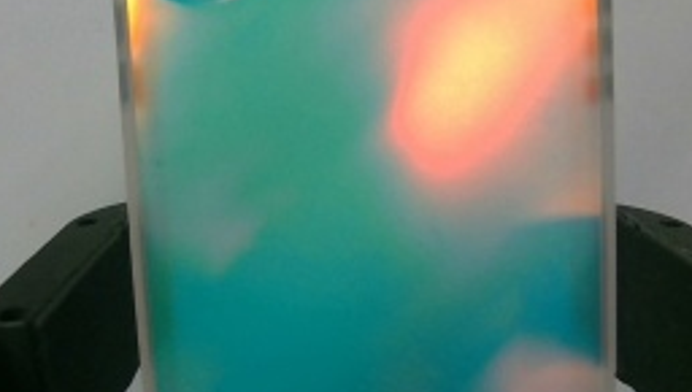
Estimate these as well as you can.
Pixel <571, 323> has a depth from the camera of 82 mm.
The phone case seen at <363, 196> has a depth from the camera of 78 mm.
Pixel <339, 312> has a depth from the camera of 79 mm.
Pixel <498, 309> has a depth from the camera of 80 mm.
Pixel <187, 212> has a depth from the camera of 78 mm.
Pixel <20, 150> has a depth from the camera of 226 mm.
